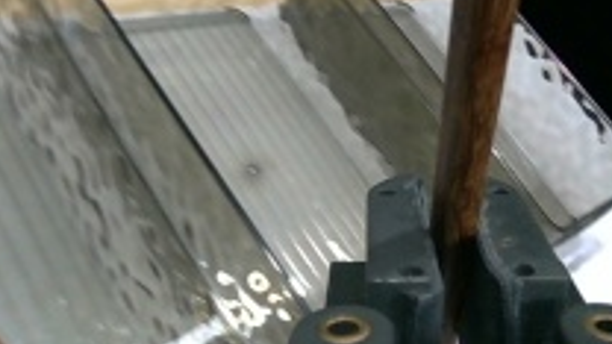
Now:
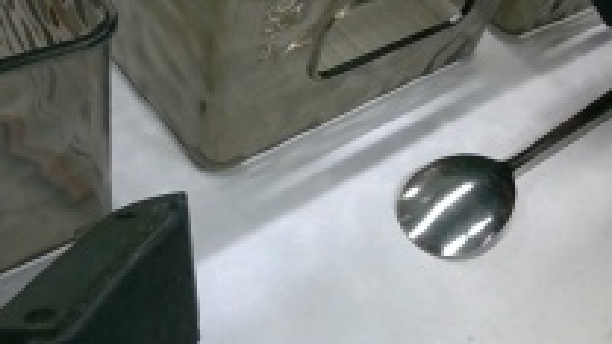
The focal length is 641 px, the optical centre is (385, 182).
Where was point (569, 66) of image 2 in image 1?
hidden
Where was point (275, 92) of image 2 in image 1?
out of view
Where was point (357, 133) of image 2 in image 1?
out of view
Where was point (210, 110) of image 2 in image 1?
out of view
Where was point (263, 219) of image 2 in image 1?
out of view
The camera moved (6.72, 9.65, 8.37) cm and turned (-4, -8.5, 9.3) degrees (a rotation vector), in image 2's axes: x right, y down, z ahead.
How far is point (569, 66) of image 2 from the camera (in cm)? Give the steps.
Same point in image 1: hidden, so can't triangulate
Depth ~ 32.1 cm
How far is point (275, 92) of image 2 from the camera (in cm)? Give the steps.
Same point in image 1: out of view, so can't triangulate
Depth ~ 20.1 cm
